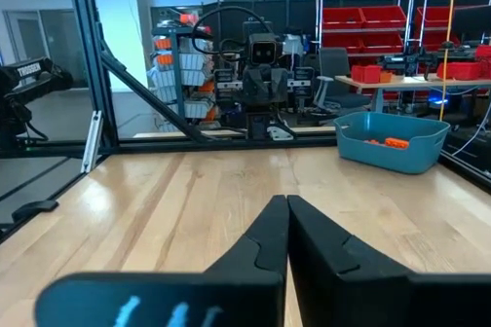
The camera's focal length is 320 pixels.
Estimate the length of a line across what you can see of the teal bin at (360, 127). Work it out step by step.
True size: about 19.2 cm
Edge pixels: (336, 135), (440, 149)
Apparent size = sqrt((440 - 336)^2 + (149 - 135)^2) = 105 px
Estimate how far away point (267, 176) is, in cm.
59.7
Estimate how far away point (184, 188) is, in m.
0.562
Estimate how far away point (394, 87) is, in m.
2.372
